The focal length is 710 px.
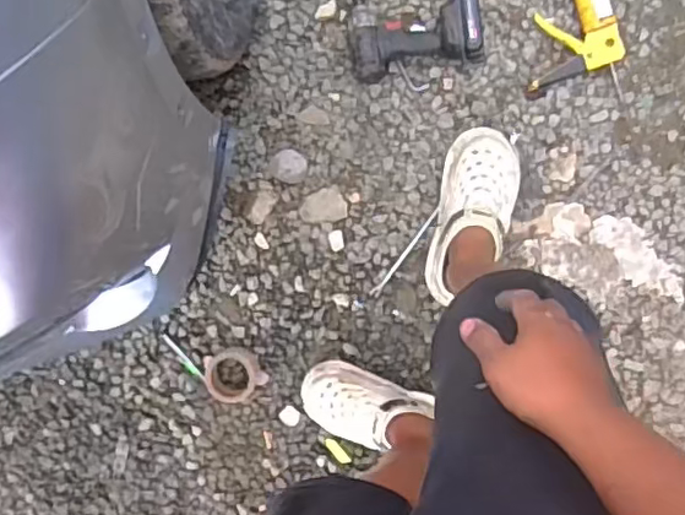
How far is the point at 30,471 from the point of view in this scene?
1.396 m

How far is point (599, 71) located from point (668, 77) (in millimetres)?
118

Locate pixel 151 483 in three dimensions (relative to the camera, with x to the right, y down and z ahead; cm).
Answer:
(-36.9, 43.5, 138.2)

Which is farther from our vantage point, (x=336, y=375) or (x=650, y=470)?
(x=336, y=375)

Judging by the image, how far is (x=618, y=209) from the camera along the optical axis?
1251 millimetres

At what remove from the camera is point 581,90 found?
1227mm

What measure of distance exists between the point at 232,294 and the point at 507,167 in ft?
1.802

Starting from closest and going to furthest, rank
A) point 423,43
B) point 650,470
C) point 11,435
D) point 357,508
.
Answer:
point 650,470 → point 357,508 → point 423,43 → point 11,435

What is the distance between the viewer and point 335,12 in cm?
125.5

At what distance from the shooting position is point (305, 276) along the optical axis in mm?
1313

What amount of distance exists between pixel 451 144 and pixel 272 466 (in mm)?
685

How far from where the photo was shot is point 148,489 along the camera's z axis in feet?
4.540

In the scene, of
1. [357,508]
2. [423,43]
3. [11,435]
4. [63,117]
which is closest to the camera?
[63,117]

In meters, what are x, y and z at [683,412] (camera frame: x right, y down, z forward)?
(0.608, 0.277, 1.280)

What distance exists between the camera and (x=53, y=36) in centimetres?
57.6

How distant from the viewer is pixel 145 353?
134.8cm

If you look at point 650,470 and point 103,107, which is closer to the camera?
point 650,470

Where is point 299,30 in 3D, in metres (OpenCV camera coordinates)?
(-0.077, -0.405, 1.263)

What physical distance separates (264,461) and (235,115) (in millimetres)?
650

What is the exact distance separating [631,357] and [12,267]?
1.057m

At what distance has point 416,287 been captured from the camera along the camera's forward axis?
1.293 meters

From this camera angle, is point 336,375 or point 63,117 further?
point 336,375

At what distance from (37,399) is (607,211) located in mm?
1115
